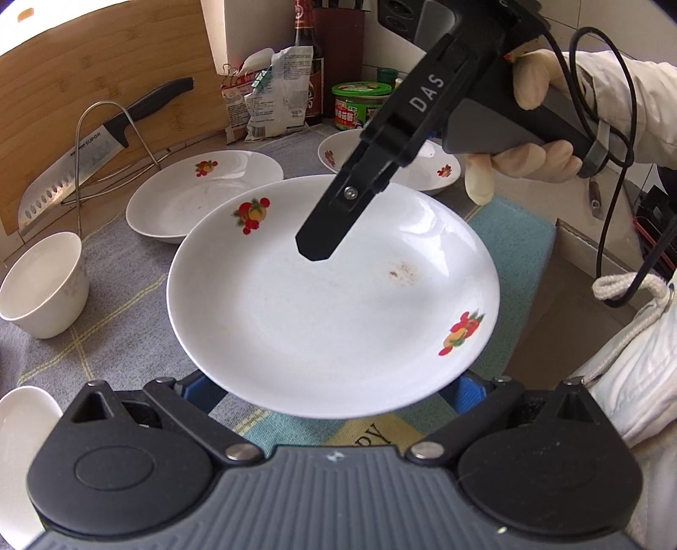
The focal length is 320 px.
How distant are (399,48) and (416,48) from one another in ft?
0.12

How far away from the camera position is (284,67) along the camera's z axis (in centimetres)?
41.1

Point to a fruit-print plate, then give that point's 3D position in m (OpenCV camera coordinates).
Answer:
[330, 296], at (-0.003, 0.007, 0.177)

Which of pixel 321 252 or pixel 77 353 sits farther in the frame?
pixel 77 353

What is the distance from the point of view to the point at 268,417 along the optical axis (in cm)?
17.8

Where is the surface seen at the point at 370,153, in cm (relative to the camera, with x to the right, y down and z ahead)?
(1.3, -4.8, 11.0)

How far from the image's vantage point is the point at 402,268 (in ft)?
0.63

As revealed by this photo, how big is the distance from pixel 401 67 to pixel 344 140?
25.7 cm

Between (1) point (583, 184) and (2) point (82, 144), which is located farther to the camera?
(1) point (583, 184)

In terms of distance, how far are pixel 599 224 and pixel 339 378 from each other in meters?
0.50

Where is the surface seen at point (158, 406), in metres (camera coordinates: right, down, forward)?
(-0.051, 0.036, 0.076)

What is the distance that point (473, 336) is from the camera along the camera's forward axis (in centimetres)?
12.9

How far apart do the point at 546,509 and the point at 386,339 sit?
0.401 feet

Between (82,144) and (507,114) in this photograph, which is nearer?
(507,114)

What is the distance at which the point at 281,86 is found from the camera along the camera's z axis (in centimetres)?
43.0

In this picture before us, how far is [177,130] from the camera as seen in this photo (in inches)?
13.74

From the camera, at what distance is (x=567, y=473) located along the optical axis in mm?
43

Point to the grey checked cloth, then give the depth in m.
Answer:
(127, 305), 0.236 m

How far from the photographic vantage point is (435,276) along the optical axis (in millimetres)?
184
